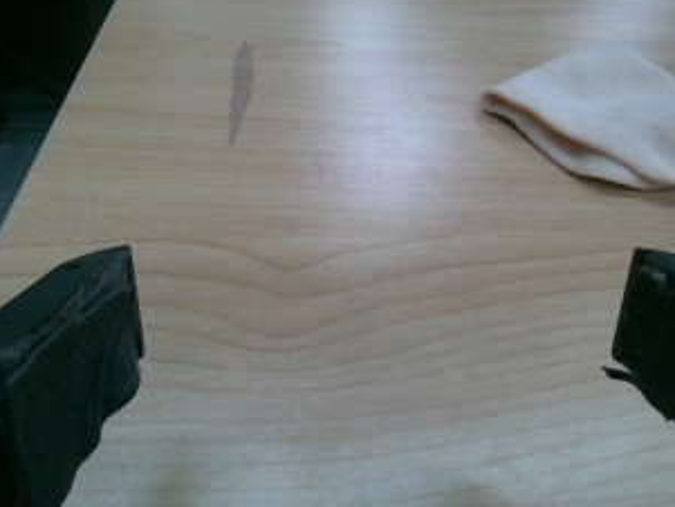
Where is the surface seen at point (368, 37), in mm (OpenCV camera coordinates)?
(17, -121, 273)

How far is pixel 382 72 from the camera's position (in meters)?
0.247

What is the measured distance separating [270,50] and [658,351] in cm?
22.5

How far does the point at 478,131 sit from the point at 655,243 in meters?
0.084

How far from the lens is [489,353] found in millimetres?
140

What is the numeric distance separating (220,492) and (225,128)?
14.1cm

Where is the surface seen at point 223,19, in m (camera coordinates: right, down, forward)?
(-0.064, -0.131, 0.270)

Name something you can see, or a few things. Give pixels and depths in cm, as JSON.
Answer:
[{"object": "pale sock", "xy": [622, 113], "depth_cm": 21.1}, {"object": "wooden tabletop", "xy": [346, 301], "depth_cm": 14.7}]

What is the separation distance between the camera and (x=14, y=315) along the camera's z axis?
6.4 centimetres

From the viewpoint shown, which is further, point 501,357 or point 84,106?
point 84,106

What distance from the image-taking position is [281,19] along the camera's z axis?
27.8cm

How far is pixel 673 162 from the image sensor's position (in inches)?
7.75

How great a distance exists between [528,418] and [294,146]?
12.9 centimetres

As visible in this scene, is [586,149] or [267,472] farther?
[586,149]

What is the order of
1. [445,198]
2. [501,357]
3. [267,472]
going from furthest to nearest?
[445,198], [501,357], [267,472]

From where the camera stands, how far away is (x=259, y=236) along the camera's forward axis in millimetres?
161

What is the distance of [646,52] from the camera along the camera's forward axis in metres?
0.301

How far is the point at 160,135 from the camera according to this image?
0.193 metres
